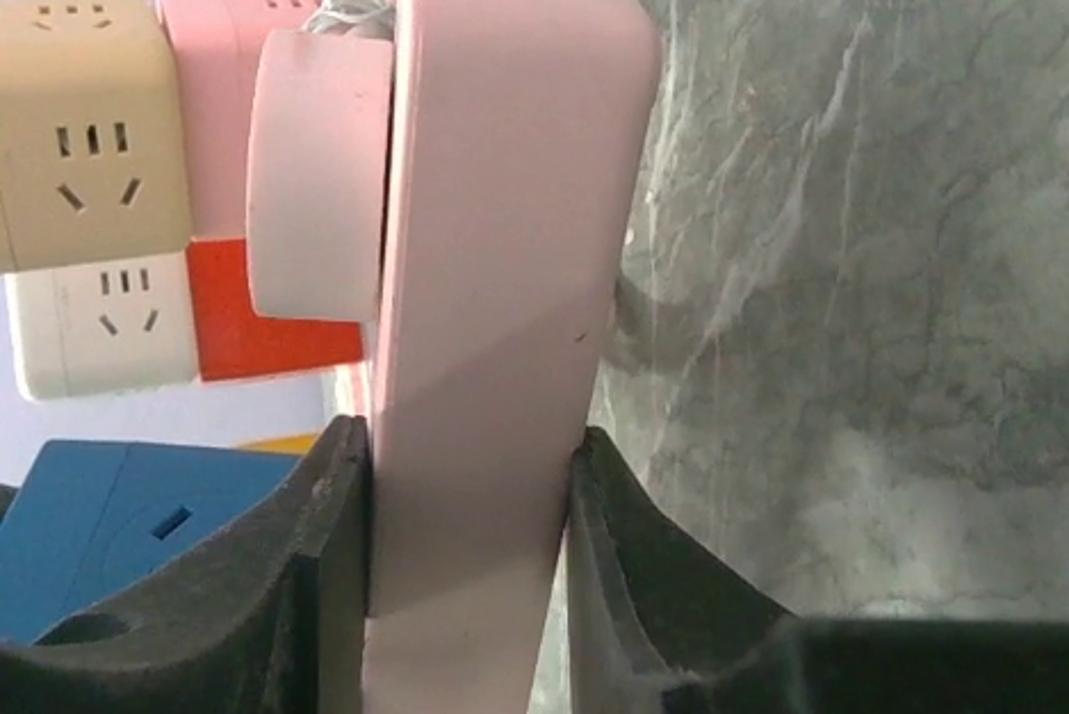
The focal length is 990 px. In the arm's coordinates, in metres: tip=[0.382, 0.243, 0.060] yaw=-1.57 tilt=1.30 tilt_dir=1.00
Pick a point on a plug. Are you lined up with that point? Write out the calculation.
Plug: at (44, 108)
Going straight down, the gripper lands at: (779, 398)
Gap right in the image ≈ -0.118 m
Gap up in the image ≈ 0.040 m
Image right, in the arm's axes = (cos(yaw), sin(yaw)) = (cos(-1.57), sin(-1.57)) = (0.001, -1.000)
Image up, in the arm's axes = (-sin(yaw), cos(yaw)) = (1.000, 0.001)
Move = gap right · image right + gap up · image up = -0.118 · (0.001, -1.000) + 0.040 · (1.000, 0.001) = (0.040, 0.118) m
Target = tip + move = (0.382, 0.243) + (0.040, 0.118) = (0.422, 0.361) m
Distance to move = √(0.040² + 0.118²) = 0.125 m
Lined up (within 0.02 m)? 0.125 ≥ 0.02, so no
